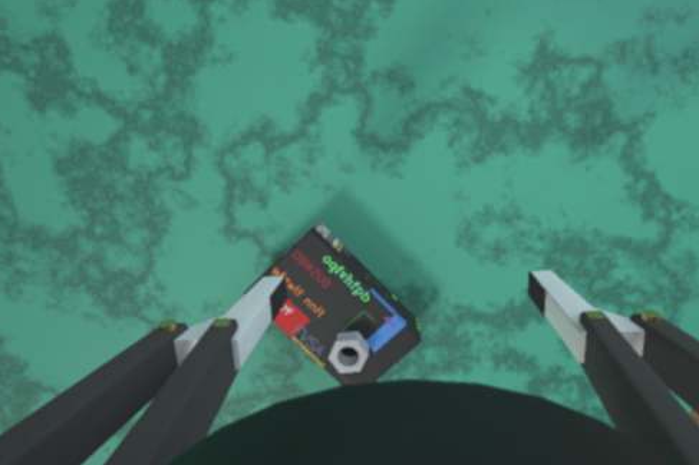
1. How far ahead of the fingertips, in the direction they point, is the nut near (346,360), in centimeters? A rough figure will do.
Around 3 cm to go.
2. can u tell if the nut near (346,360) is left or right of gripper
Left.
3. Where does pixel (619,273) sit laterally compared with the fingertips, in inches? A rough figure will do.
About 5 in to the right.
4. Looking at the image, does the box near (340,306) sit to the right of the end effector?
no
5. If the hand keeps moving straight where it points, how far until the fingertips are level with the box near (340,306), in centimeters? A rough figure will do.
Estimated 4 cm.
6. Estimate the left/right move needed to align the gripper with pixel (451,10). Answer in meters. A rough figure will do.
It's 0.02 m to the right.
